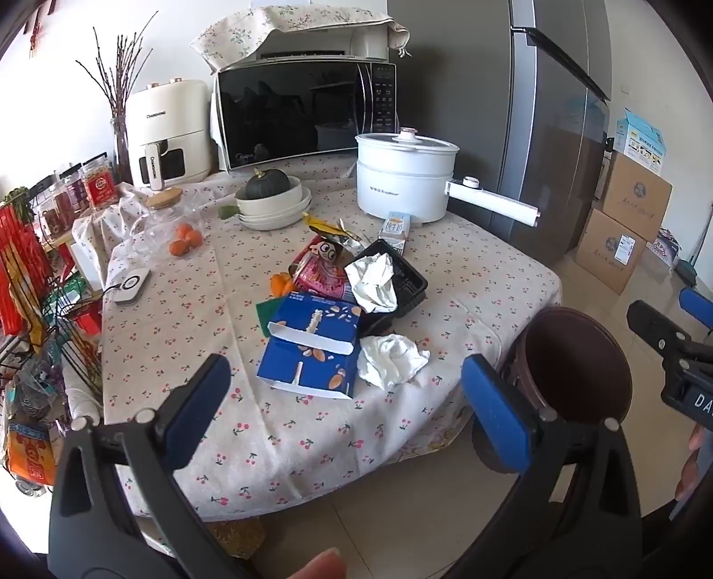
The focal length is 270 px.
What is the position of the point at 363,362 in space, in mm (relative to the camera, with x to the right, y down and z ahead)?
(20, 89, 286)

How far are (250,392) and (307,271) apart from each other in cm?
15.5

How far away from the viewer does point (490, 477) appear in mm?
402

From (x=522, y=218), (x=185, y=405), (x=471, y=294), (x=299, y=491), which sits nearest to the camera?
(x=185, y=405)

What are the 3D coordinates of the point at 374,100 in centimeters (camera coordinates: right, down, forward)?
(7.4, -45.6, 58.8)

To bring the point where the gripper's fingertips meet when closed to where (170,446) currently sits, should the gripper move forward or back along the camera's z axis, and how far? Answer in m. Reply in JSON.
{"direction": "back", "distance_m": 0.073}

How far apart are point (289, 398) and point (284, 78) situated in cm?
62.4

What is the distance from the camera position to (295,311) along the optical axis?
0.981 feet

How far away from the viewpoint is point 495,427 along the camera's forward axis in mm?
76

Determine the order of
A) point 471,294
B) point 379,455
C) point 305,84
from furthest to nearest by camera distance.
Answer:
point 305,84 → point 471,294 → point 379,455

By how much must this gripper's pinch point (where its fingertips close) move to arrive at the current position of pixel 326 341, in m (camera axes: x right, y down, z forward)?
(-0.018, 0.028, 0.145)

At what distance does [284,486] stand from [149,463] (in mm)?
223

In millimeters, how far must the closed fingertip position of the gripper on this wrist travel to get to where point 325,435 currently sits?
154

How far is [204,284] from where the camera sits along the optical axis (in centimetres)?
42.2

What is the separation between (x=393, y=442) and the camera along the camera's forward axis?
25.8 centimetres

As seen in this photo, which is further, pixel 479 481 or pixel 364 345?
pixel 479 481

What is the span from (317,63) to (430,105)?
40.1 centimetres

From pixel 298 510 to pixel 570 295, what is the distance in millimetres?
1133

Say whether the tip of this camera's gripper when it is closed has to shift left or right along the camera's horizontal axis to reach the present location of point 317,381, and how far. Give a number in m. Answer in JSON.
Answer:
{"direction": "left", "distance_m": 0.027}

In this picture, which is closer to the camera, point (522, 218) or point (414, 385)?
point (414, 385)

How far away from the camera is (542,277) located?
1.366 feet

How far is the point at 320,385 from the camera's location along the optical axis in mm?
260

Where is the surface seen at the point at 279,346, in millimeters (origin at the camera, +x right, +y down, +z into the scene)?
(-72, 73, 292)

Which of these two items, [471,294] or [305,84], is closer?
[471,294]

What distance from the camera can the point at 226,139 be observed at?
510 millimetres

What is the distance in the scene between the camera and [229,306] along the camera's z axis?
381 mm

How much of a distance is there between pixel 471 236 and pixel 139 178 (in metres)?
0.828
